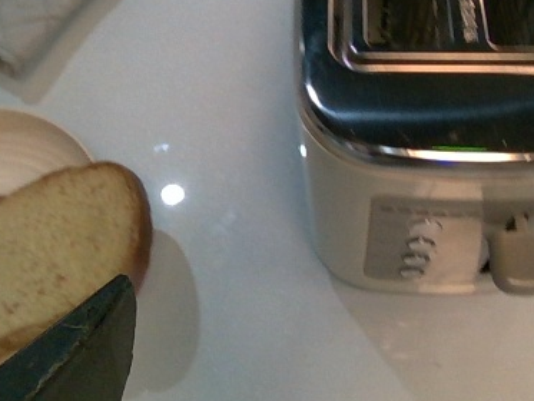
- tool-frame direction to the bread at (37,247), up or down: Down.
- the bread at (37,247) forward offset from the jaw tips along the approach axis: 205 mm.
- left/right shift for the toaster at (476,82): 54 mm to the right.
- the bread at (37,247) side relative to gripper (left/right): Left.
